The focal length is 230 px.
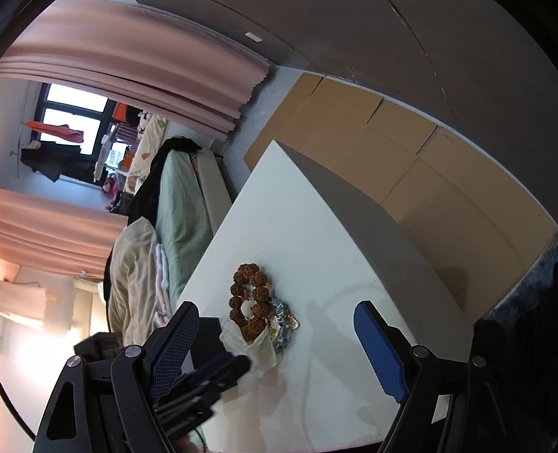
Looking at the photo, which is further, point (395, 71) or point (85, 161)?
point (85, 161)

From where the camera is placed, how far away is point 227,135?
159.6 centimetres

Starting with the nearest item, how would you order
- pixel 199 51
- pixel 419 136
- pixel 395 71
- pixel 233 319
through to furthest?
pixel 233 319 < pixel 395 71 < pixel 419 136 < pixel 199 51

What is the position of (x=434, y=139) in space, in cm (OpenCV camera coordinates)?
(44.8, -25.9, 52.1)

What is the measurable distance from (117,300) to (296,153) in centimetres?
98.6

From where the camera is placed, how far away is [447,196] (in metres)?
0.47

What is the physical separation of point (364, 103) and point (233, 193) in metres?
0.89

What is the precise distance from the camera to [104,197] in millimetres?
2156

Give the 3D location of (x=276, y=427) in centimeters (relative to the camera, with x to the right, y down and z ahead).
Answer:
(-0.2, 22.3, 18.5)

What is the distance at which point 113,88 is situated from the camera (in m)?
1.00

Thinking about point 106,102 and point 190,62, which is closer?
point 190,62

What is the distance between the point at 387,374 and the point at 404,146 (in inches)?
27.60

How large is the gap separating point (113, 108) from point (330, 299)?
112.32 inches

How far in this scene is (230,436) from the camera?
0.773 feet

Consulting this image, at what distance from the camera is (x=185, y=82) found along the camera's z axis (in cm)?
123.2

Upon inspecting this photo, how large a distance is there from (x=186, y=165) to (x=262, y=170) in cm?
101.7

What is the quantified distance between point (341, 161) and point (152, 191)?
0.99 metres

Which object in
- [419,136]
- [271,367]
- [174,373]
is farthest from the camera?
[419,136]

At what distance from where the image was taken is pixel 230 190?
4.593 feet

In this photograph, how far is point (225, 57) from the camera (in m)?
1.19

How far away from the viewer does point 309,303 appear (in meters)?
0.20

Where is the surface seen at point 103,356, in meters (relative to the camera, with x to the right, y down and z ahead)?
(-0.137, 0.098, 0.118)

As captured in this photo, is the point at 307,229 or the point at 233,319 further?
the point at 233,319
